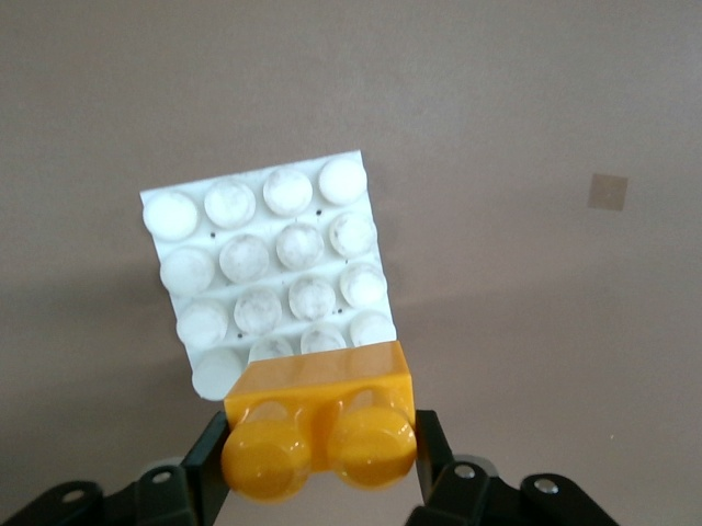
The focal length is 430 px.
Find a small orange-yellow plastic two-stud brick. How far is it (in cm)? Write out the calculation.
Position in the image: (335, 410)
Edges: (231, 434), (414, 411)
Apparent span = √((414 − 231)² + (434 − 411)²) = 184 px
Physical span ≈ 5.8 cm
Distance = focal length × physical span / apparent span = 430 × 5.8 / 184 = 13.6 cm
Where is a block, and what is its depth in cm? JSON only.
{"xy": [269, 252], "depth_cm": 24.6}
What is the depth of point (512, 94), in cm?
27.3
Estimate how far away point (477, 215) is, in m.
0.282
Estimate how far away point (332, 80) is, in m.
0.250
